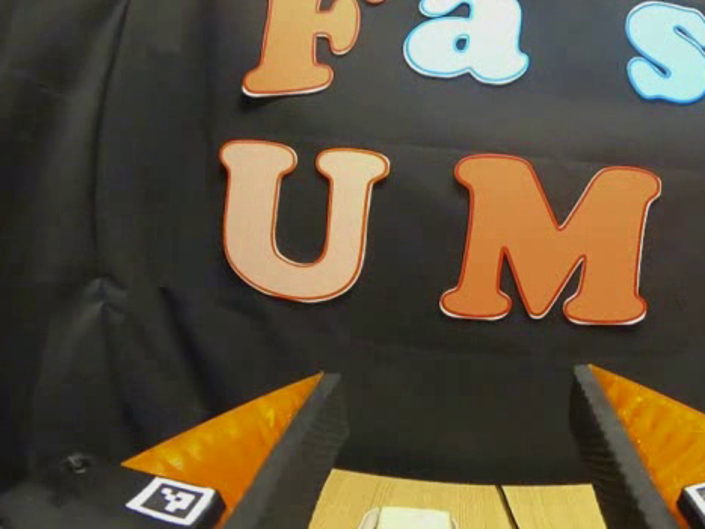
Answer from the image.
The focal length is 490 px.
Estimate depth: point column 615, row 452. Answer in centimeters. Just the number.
9.6
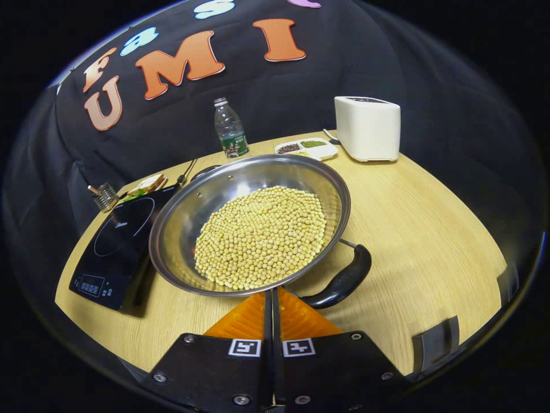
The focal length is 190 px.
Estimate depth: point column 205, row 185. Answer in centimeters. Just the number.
29.3
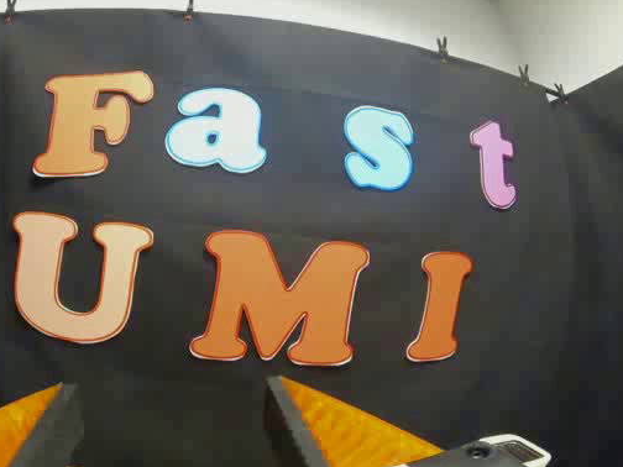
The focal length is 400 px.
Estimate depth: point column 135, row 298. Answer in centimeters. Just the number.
70.5
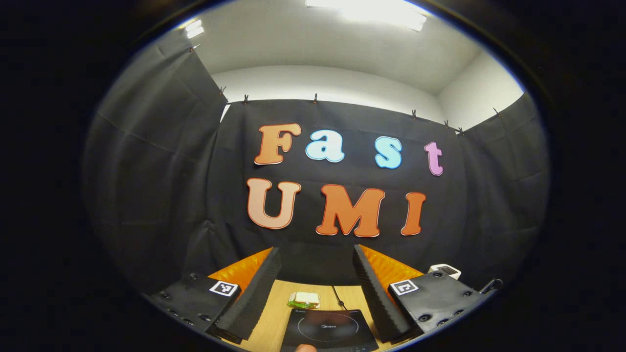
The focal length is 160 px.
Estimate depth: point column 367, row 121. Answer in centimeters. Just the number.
97.0
